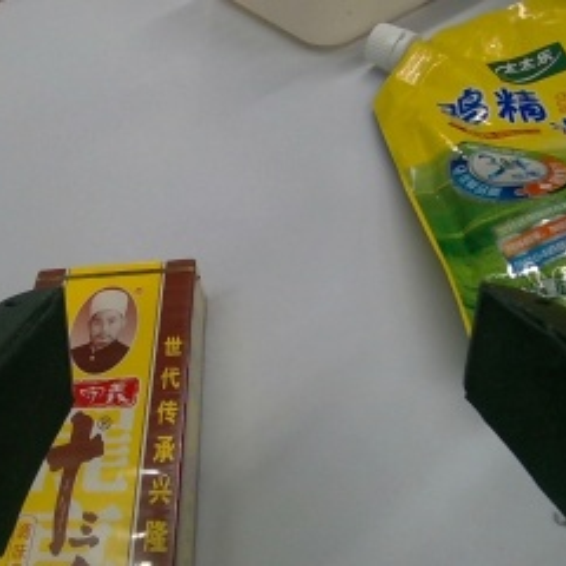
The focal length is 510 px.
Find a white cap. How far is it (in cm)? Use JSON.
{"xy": [390, 41], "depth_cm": 25.3}
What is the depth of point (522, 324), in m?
0.079
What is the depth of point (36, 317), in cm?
8.6
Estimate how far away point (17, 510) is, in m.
0.077
